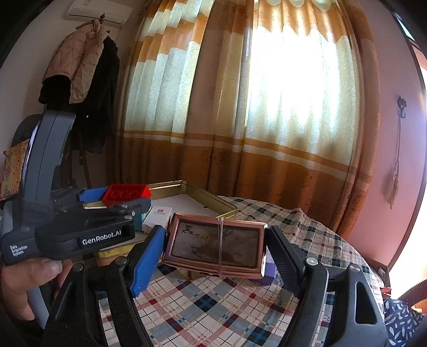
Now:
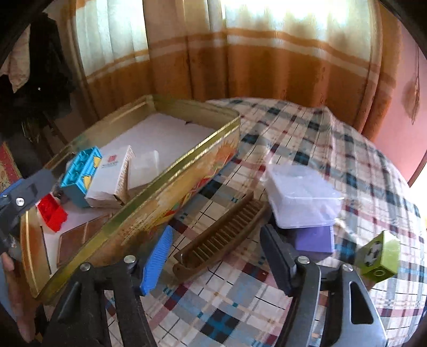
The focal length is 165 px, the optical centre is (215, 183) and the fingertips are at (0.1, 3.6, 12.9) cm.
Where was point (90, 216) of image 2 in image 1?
[138, 235]
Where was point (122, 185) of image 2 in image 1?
[166, 226]
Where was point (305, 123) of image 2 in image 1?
[281, 219]
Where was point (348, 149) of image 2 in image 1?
[308, 235]
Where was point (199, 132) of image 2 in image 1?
[211, 214]
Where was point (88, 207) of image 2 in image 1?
[138, 231]
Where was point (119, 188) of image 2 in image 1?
[165, 227]
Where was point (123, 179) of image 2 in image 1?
[167, 223]
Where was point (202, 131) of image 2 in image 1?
[212, 214]
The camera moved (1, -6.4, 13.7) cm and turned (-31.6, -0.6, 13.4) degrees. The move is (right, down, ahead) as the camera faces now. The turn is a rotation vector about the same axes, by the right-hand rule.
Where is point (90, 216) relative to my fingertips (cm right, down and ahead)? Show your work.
Match in image 1: (138, 235)
Lens distortion: too large to triangulate
Estimated depth ≈ 14.0 cm
Right of the camera ≈ -13.8 cm
Down from the camera ≈ 3.5 cm
From the fingertips = (right, down, depth) - fingertips = (-13.8, 3.5, 14.0) - (0.1, 3.6, 12.9) = (-13.9, -0.1, 1.1) cm
Would closing now pinch that exact spot? no
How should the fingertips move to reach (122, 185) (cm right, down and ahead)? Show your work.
Match in image 1: (166, 226)
Lens distortion: too large to triangulate
Estimated depth ≈ 14.3 cm
Right of the camera ≈ -9.2 cm
Down from the camera ≈ 0.2 cm
From the fingertips = (right, down, depth) - fingertips = (-9.2, 0.2, 14.3) - (0.1, 3.6, 12.9) = (-9.3, -3.4, 1.4) cm
Would closing now pinch that exact spot? no
